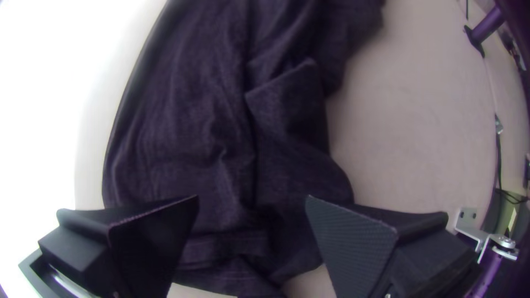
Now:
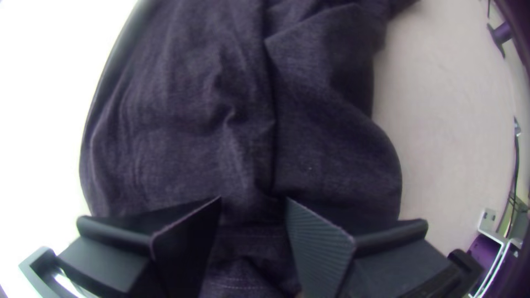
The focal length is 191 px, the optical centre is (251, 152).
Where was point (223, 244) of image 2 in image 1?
[224, 244]
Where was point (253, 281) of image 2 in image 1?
[247, 272]
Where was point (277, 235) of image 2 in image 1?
[262, 236]
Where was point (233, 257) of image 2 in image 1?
[232, 254]
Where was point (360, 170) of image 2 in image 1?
[318, 187]
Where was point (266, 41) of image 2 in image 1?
[245, 95]
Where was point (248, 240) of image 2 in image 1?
[242, 241]
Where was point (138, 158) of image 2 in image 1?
[158, 184]
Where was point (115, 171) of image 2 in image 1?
[138, 195]
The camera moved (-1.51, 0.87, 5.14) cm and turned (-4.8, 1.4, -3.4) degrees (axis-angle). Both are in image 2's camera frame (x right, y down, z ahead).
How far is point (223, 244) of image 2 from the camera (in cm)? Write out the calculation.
Match in image 1: (224, 244)
Lens distortion: too large to triangulate
Depth: about 11.9 cm
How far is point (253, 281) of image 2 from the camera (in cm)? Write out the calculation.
Match in image 1: (247, 272)
Lens distortion: too large to triangulate
Depth: about 11.1 cm
